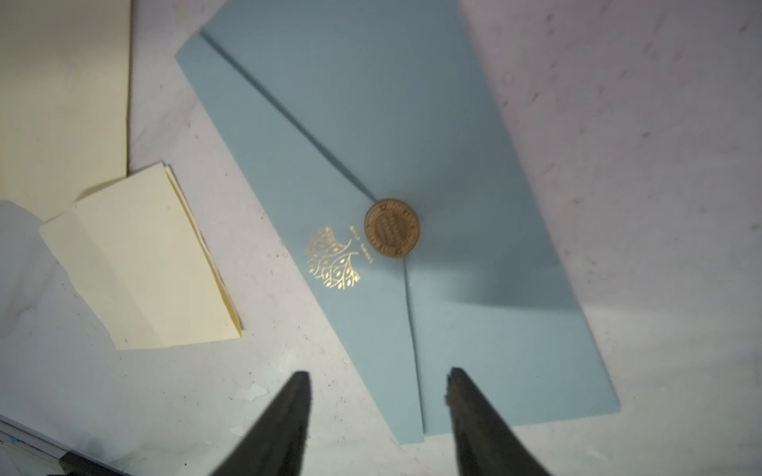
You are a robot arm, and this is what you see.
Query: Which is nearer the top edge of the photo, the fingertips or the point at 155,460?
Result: the fingertips
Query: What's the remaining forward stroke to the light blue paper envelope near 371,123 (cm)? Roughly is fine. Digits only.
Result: 6
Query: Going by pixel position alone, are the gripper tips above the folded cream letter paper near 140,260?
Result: no
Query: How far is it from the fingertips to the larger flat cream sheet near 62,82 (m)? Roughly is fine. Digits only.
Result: 0.23
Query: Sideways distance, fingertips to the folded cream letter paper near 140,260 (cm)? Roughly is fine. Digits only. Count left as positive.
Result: 16
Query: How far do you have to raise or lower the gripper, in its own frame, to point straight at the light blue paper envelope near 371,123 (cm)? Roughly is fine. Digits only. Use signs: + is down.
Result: -8
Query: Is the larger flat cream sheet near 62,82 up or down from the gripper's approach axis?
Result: up
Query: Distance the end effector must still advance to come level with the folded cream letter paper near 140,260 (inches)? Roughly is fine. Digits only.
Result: 3
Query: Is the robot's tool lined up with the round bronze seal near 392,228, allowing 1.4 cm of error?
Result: no
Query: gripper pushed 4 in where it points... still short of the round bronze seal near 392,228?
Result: no
